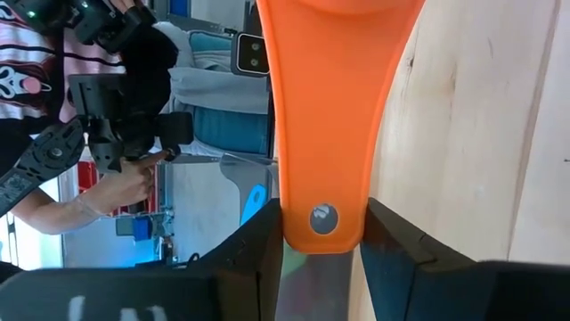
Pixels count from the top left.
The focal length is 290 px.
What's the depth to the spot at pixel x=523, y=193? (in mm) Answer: It's 149 mm away.
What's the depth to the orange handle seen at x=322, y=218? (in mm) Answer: It's 95 mm away.
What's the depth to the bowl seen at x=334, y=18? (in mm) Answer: It's 75 mm away.
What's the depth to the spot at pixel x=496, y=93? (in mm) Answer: It's 159 mm away.
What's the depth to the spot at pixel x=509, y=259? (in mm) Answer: It's 155 mm away.
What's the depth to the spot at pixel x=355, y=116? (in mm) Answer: It's 85 mm away.
